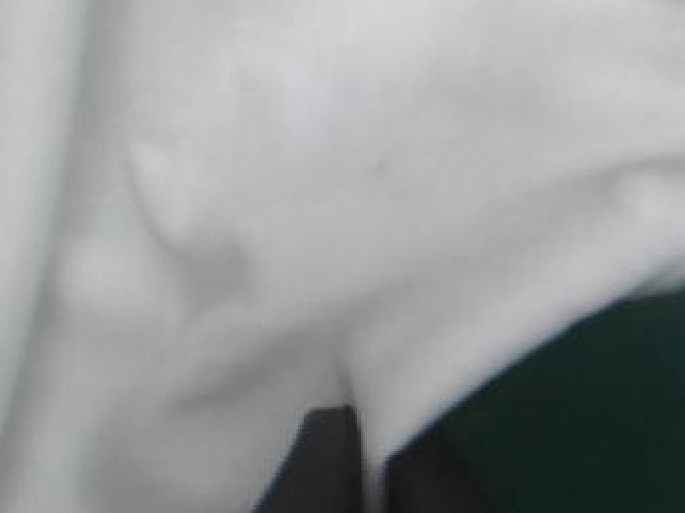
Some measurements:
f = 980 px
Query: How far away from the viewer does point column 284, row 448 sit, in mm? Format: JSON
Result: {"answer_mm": 138}
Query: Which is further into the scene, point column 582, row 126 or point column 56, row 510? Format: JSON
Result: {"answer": "point column 56, row 510"}
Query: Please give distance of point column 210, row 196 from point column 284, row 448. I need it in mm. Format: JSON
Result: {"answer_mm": 36}
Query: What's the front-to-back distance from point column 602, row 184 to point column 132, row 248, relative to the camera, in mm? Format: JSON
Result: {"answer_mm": 22}
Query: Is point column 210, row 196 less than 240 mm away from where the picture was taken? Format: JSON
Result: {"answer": true}
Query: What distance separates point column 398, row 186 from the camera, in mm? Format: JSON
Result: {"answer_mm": 129}
